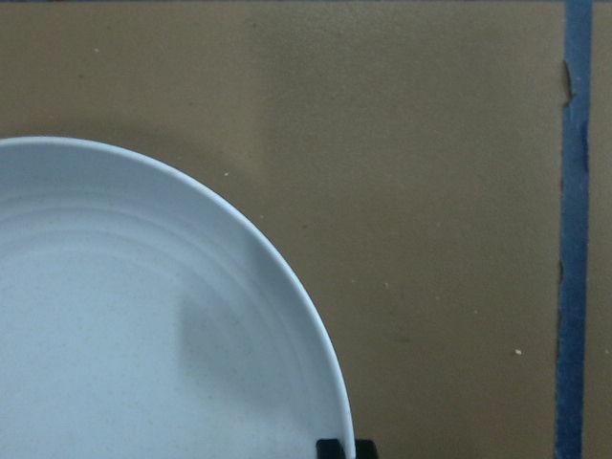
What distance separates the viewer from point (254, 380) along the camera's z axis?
16.9cm

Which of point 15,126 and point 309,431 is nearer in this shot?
point 309,431

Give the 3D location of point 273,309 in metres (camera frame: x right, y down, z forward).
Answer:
(-0.013, 0.030, 0.162)

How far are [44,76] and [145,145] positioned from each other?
0.176 ft

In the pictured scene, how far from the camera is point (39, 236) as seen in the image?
177 mm

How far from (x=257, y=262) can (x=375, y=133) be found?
0.07 meters

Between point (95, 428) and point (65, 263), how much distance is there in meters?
0.07

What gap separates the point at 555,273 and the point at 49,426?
209 mm

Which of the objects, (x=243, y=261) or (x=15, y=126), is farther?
(x=15, y=126)

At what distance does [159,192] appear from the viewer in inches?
6.45

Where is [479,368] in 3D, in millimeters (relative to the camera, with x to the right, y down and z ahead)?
(66, 54, 170)

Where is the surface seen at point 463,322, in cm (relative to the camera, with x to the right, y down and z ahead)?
(6.0, 3.7, 17.1)

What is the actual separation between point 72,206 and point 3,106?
0.193ft

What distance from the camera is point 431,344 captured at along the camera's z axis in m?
0.17

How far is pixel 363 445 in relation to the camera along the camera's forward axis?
0.17 meters

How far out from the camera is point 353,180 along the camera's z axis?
175 mm

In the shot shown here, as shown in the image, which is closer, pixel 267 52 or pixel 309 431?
pixel 309 431

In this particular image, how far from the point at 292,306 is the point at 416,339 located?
0.172 feet

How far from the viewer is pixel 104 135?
183mm

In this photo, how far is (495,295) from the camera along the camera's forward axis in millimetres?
170

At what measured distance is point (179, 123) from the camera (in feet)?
0.59
